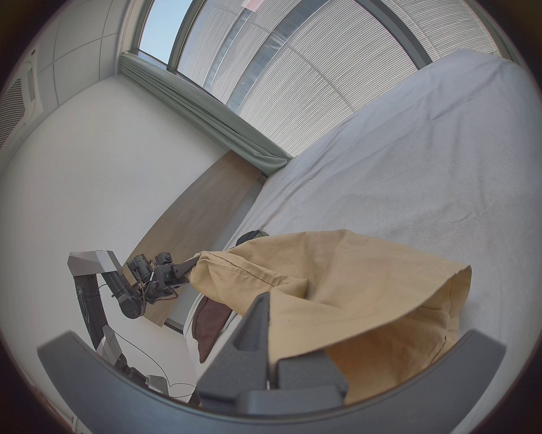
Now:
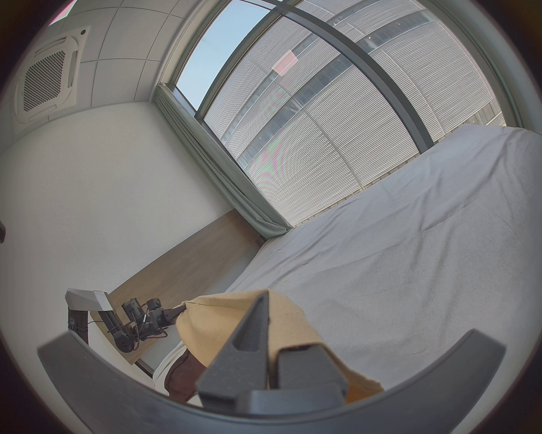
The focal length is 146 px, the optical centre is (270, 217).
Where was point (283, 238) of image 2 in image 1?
[285, 169]
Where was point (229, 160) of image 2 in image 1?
[216, 102]
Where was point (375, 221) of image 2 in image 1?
[380, 124]
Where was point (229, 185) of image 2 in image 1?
[220, 126]
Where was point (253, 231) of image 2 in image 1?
[253, 168]
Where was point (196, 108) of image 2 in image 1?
[166, 62]
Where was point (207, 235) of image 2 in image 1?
[208, 180]
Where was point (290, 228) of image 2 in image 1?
[291, 158]
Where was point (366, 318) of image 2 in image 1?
[391, 198]
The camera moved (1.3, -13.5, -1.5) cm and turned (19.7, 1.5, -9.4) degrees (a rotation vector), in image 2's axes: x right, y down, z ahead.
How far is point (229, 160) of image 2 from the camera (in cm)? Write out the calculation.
Match in image 1: (216, 102)
Lens distortion: too large to triangulate
Estimated depth ≈ 129.3 cm
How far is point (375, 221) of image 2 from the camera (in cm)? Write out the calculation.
Match in image 1: (380, 124)
Lens distortion: too large to triangulate
Estimated depth ≈ 51.4 cm
